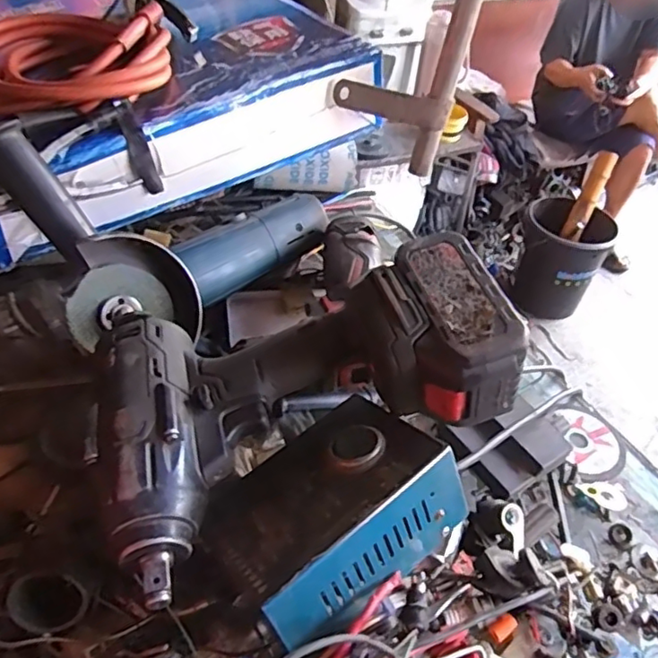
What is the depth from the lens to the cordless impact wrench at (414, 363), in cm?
36.4
